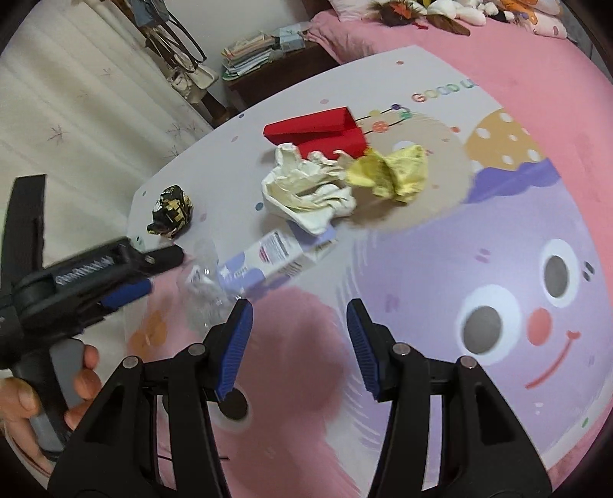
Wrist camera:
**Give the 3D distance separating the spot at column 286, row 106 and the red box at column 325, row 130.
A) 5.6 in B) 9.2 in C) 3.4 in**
A

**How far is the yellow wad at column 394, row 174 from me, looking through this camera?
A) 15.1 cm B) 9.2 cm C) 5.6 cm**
A

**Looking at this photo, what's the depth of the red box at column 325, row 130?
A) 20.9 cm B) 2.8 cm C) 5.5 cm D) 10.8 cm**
A

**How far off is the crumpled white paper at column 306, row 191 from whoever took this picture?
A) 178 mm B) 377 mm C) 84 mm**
A

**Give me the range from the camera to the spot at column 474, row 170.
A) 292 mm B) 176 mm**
B

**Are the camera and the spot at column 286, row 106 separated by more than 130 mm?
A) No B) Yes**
B

